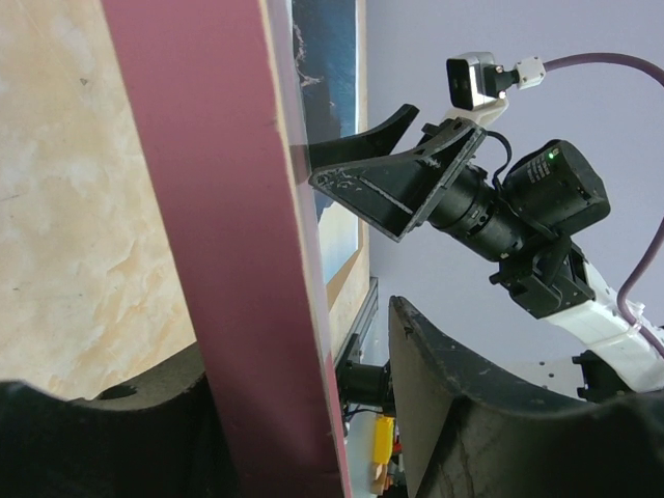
Q: So is the surface at x=652, y=278 further from the camera than 40cm, would you say? Write 1 for yes and 0 for no.
A: 1
Q: Estimate depth: the surface at x=555, y=234. Round it. Answer in a sentence.
A: In this image, the depth of the surface at x=555, y=234 is roughly 39cm.
Q: Distance of the surface at x=255, y=472 relative to the surface at x=598, y=79? Round it. Tell me briefly.
A: Straight-line distance, the surface at x=598, y=79 to the surface at x=255, y=472: 87cm.
Q: What distance is the surface at x=255, y=472 from the camera at? Round it. Tell me briefly.
A: The surface at x=255, y=472 is at a depth of 8cm.
